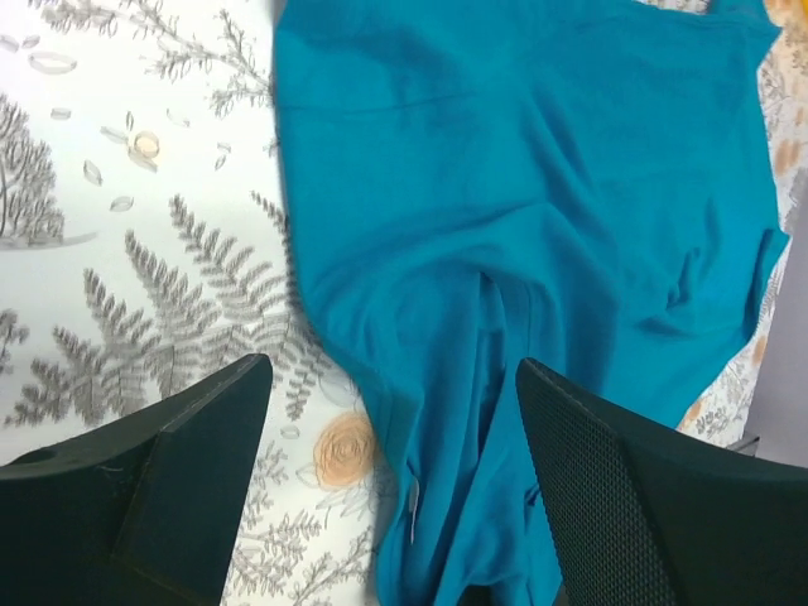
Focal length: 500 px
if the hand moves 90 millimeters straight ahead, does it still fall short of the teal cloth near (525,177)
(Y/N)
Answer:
Y
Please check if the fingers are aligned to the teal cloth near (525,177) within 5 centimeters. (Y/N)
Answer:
N
